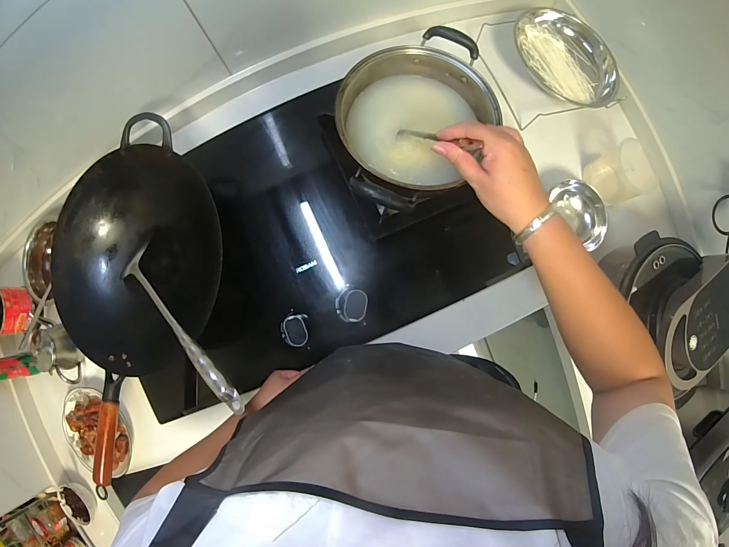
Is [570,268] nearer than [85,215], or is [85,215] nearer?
[570,268]

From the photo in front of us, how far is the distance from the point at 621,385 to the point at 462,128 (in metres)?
0.312

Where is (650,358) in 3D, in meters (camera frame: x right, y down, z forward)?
(0.294, 0.082, 0.292)

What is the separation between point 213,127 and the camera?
0.605 metres

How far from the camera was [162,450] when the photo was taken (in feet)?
1.879

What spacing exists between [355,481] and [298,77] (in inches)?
24.60

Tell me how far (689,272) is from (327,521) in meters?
0.620

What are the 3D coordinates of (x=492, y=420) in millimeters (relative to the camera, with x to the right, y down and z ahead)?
(101, 114, 264)

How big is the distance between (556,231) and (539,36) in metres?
0.511

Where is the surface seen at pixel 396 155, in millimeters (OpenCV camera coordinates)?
(46, -166, 505)

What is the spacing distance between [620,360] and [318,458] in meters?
0.298

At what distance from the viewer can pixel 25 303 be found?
1.778ft

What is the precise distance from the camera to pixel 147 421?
580 mm

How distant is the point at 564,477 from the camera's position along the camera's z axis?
0.205 m

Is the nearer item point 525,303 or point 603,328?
point 603,328

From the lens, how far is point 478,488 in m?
0.208

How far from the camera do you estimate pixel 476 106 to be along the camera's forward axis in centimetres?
48.0

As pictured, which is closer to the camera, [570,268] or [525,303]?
[570,268]

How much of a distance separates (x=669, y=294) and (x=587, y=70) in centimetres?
45.4

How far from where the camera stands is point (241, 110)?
60.0 cm

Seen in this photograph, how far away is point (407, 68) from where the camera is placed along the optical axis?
1.593ft
